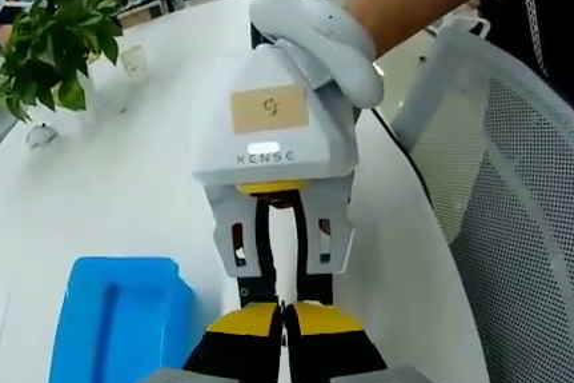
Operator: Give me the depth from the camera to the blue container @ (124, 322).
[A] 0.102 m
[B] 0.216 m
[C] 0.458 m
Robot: [B] 0.216 m
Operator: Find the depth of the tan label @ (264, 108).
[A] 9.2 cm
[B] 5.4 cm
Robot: [A] 9.2 cm
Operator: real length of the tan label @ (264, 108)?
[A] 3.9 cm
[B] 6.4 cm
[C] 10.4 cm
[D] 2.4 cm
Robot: [D] 2.4 cm
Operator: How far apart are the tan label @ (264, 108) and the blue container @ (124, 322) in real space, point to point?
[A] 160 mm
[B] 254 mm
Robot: [B] 254 mm
